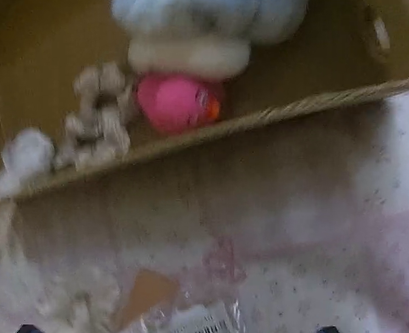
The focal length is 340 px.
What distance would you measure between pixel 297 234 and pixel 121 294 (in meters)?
0.103

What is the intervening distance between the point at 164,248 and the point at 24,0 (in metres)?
0.237

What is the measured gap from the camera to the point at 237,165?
0.533 ft

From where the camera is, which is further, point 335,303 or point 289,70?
point 289,70

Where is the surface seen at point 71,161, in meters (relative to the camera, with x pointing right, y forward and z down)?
(-0.085, 0.205, -0.005)

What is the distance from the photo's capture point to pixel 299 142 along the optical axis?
15.3cm

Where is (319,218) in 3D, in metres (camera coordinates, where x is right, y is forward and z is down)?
(0.049, 0.138, 0.021)

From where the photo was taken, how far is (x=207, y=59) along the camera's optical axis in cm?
14.7

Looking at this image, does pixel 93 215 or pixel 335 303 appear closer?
pixel 335 303

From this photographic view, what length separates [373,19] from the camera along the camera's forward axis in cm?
11.6

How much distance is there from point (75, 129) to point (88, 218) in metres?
0.059

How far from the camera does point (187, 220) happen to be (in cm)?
16.7

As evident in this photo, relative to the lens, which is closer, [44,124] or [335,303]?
[335,303]

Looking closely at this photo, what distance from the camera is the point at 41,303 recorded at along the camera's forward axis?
0.199 m

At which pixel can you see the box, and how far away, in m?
(238, 124), 0.093 m

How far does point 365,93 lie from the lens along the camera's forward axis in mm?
83

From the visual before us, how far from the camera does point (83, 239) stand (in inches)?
7.63

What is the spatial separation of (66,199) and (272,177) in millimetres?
132
